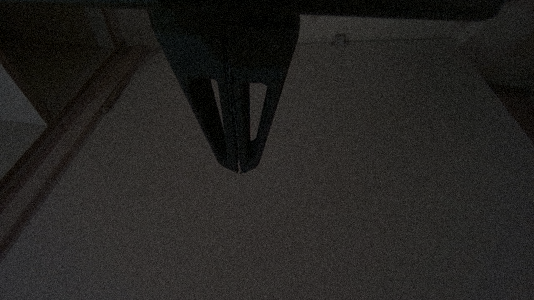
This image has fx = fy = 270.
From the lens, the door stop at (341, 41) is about 61 centimeters away.
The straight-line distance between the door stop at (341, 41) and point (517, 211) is 45 centimeters.
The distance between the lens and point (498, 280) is 27 centimeters.
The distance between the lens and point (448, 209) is 32 centimeters.
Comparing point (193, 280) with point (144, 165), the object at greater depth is point (144, 165).
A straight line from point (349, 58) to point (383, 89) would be 12 centimeters long.
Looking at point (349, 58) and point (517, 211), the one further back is point (349, 58).
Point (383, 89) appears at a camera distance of 49 centimeters.
